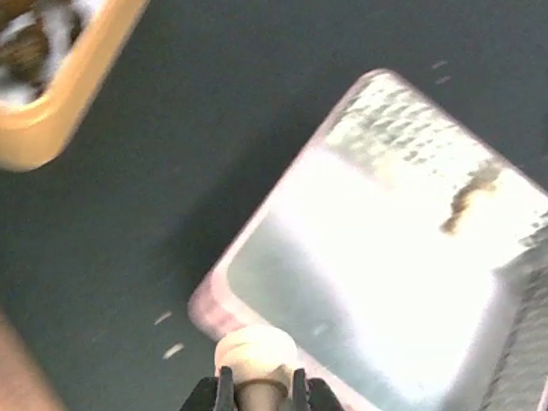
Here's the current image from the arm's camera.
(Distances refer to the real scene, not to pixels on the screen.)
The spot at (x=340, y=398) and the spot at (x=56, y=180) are 17.8 cm apart.
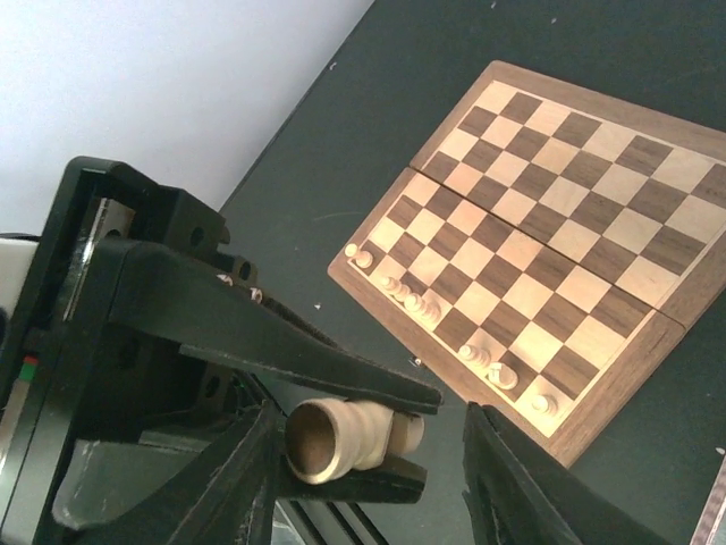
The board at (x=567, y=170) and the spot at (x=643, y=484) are 25.0 cm apart.
